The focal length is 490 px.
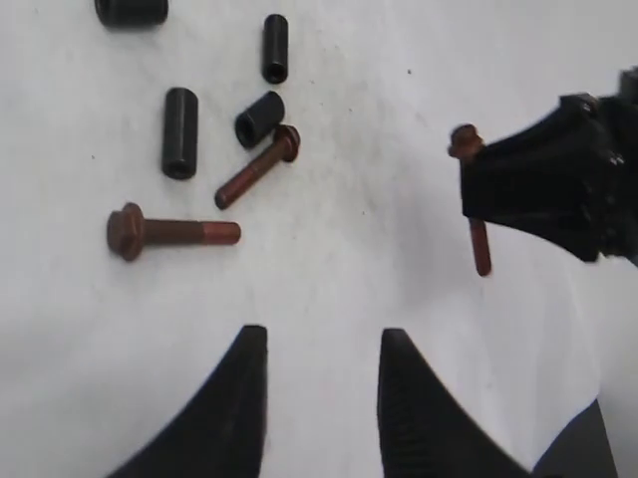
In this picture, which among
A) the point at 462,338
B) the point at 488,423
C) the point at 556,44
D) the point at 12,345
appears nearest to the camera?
the point at 488,423

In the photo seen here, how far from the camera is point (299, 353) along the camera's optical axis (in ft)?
0.751

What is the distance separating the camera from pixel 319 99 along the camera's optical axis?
0.973ft

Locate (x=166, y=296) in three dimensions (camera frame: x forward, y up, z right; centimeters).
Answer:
(18.6, -2.9, -5.7)

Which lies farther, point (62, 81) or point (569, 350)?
point (569, 350)

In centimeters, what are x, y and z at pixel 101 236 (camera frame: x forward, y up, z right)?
(17.6, -0.7, -7.7)

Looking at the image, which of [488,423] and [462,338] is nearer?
[488,423]

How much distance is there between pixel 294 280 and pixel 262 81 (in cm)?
10.7

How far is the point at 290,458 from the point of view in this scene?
0.206 meters

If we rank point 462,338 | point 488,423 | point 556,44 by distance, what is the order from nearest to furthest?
point 488,423
point 462,338
point 556,44

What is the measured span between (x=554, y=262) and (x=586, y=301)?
2.76 inches

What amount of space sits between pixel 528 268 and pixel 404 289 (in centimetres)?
19.8

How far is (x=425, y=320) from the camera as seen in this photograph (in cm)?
31.3

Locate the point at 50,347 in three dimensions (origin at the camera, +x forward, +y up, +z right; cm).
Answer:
(15.5, -4.0, -8.4)

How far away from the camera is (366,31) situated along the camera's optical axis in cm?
36.7

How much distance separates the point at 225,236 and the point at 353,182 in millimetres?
115

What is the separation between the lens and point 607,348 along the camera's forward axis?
1.703ft

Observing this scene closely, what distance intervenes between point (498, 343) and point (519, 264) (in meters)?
0.093

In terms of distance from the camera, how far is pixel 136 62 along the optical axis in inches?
8.23

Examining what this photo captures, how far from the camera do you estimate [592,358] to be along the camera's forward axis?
48.9 centimetres

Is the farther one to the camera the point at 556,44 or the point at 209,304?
the point at 556,44

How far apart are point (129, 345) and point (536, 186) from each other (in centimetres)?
19.6

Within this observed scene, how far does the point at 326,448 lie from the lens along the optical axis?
0.223m
